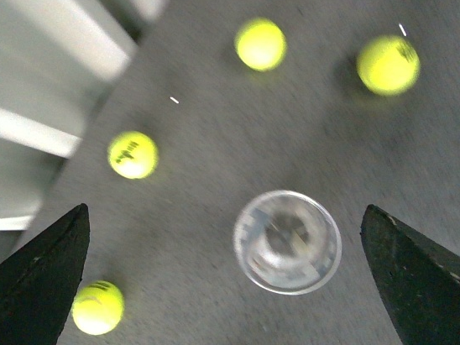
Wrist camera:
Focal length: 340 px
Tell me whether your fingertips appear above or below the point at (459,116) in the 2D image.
Below

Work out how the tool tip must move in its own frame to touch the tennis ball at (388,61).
Right: 23.1 centimetres, down: 4.1 centimetres, forward: 32.3 centimetres

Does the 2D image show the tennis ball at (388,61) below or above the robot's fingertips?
Above

